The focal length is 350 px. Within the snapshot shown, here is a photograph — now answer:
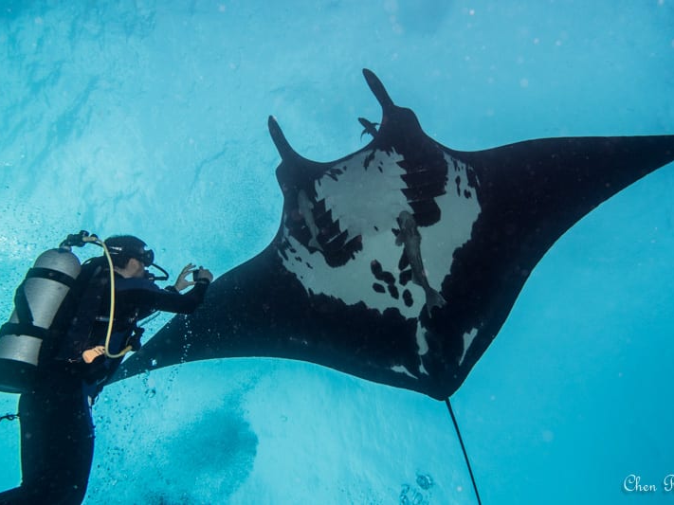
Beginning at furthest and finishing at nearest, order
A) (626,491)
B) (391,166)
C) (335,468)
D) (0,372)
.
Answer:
1. (626,491)
2. (335,468)
3. (391,166)
4. (0,372)

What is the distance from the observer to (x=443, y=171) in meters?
4.07

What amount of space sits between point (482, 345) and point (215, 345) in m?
3.47

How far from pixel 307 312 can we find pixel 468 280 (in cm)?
205

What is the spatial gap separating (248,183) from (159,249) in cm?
384

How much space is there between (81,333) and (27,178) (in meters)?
11.4

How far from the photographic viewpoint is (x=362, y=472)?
674 inches

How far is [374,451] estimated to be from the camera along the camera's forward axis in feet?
56.4

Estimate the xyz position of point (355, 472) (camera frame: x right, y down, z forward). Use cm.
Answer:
(96, 1072, 1715)

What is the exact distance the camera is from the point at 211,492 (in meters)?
16.9

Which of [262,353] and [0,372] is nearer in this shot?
[0,372]

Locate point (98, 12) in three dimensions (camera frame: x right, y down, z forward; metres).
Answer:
(-6.65, -6.70, 10.02)

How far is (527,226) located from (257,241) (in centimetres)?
1036

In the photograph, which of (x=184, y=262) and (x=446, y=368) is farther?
(x=184, y=262)

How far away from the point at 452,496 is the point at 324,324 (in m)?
18.2

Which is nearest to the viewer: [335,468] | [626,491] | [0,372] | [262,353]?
[0,372]

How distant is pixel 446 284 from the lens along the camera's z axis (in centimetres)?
402

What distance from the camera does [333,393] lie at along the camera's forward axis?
1667 cm

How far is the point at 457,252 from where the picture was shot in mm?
4130

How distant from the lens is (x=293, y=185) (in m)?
4.23

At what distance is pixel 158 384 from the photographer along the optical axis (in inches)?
690

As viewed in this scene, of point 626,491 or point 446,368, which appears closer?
point 446,368

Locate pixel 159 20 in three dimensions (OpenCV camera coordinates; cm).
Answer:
(-509, -670, 1030)
